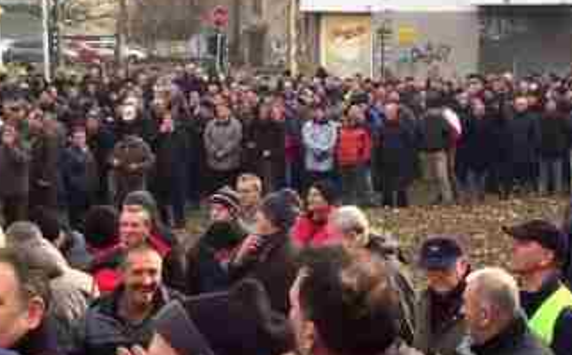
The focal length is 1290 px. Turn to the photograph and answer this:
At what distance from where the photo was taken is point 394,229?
1828 cm

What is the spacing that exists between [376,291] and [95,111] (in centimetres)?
1607

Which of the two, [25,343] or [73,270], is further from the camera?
[73,270]

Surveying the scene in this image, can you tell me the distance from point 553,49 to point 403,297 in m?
33.8

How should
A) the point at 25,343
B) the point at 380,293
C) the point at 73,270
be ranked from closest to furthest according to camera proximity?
1. the point at 380,293
2. the point at 25,343
3. the point at 73,270

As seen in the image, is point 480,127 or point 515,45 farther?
point 515,45

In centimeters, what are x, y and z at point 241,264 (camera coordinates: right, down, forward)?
(-25, 50, 735)

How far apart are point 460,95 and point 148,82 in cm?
717

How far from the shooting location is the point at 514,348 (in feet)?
16.8

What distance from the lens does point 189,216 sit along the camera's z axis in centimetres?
1992

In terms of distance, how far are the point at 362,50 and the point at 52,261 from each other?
119ft

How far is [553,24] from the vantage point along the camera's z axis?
3870 cm

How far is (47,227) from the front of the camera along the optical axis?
334 inches

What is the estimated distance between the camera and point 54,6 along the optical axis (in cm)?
3318

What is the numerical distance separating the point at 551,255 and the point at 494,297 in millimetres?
1445

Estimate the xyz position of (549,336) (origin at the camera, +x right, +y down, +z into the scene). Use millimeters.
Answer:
(1262, 759, 6079)

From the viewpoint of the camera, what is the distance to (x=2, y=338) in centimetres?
485

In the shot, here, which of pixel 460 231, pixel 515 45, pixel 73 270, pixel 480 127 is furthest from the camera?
pixel 515 45

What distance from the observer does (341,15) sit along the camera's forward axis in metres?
42.5

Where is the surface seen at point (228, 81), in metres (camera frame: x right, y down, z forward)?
(-1.23, -2.09, 28.40)

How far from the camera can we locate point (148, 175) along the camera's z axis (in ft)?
61.6

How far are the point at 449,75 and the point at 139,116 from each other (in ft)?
71.1
